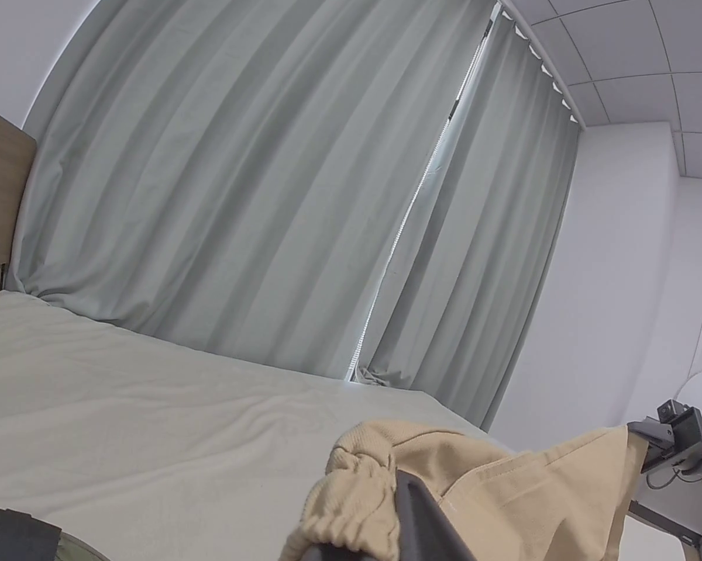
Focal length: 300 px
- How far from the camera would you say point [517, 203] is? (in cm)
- 177.4cm or so.
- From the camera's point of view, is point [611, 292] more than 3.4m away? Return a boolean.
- False
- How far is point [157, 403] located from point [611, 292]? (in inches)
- Around 98.6in, point to point.
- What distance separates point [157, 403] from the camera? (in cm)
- I'd say 58.0cm.
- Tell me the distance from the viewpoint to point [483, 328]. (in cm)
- It's about 178.8cm away.
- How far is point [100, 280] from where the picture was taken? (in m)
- Looks like 0.865m.
